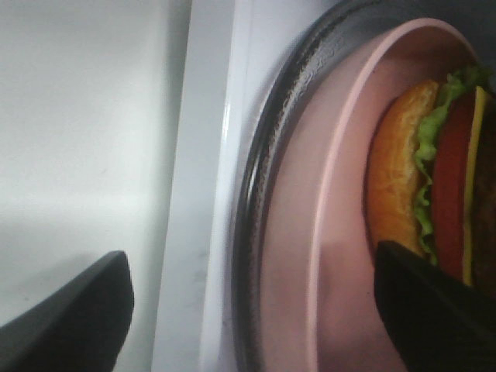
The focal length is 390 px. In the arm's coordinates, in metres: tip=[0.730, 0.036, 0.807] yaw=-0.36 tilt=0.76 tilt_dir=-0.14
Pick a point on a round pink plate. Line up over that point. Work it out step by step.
Round pink plate: at (310, 232)
Where the gripper would land: (249, 272)
Gap right in the image ≈ 0.001 m
Gap up in the image ≈ 0.019 m
Image right, in the arm's axes = (cos(yaw), sin(yaw)) = (cos(-0.36), sin(-0.36)) = (0.936, -0.352)
Image up, in the arm's axes = (-sin(yaw), cos(yaw)) = (0.352, 0.936)
Move = gap right * image right + gap up * image up = 0.001 * (0.936, -0.352) + 0.019 * (0.352, 0.936) = (0.008, 0.017) m
New position = tip + move = (0.730, 0.036) + (0.008, 0.017) = (0.738, 0.053) m
Distance to move = sqrt(0.008^2 + 0.017^2) = 0.019 m
Lined up before the move (within 0.02 m)? 0.019 < 0.02, so yes
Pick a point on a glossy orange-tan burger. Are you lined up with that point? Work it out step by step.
Glossy orange-tan burger: at (433, 170)
Where the gripper would land: (249, 272)
Gap right in the image ≈ 0.083 m
Gap up in the image ≈ 0.025 m
Image right, in the arm's axes = (cos(yaw), sin(yaw)) = (cos(-0.36), sin(-0.36)) = (0.936, -0.352)
Image up, in the arm's axes = (-sin(yaw), cos(yaw)) = (0.352, 0.936)
Move = gap right * image right + gap up * image up = 0.083 * (0.936, -0.352) + 0.025 * (0.352, 0.936) = (0.086, -0.006) m
New position = tip + move = (0.730, 0.036) + (0.086, -0.006) = (0.816, 0.030) m
Distance to move = sqrt(0.086^2 + (-0.006)^2) = 0.086 m
Lined up (within 0.02 m)? 0.086 >= 0.02, so no
